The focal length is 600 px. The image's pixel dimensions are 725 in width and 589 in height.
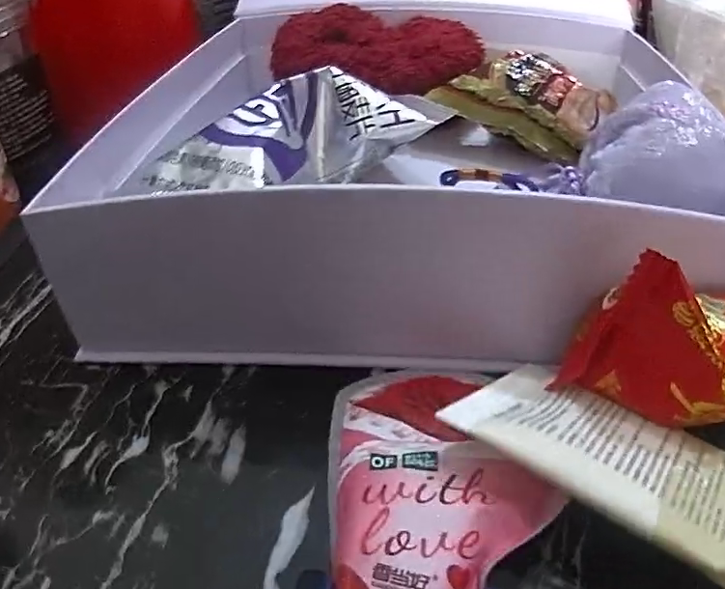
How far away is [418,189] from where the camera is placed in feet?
0.45

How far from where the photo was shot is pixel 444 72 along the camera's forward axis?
0.26 metres

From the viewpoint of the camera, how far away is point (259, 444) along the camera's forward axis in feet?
0.51

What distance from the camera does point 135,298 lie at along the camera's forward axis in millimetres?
167

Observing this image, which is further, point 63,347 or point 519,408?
point 63,347

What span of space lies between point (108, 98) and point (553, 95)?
231 mm

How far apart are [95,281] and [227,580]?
9.4 centimetres

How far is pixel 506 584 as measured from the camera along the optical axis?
0.337 ft

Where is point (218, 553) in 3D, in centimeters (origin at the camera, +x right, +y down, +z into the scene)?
(-3.5, 6.0, 12.9)

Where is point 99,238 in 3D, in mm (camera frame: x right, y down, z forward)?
(-72, -18, 154)

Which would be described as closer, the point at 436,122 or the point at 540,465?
the point at 540,465

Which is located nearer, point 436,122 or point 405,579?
point 405,579

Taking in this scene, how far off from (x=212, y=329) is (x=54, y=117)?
8.46 inches

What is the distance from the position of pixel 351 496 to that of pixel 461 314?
5.8cm

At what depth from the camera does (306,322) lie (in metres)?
0.17

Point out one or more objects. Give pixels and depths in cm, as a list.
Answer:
- black marbled worktop (111, 468): 15.1 cm
- red heart cushion (372, 39): 27.5 cm
- red candy wrapper (690, 343): 11.6 cm
- silver snack bag (285, 140): 19.8 cm
- cream tube (642, 478): 11.4 cm
- foil snack (526, 92): 23.8 cm

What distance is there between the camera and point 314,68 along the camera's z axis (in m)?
0.27

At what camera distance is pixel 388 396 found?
0.16m
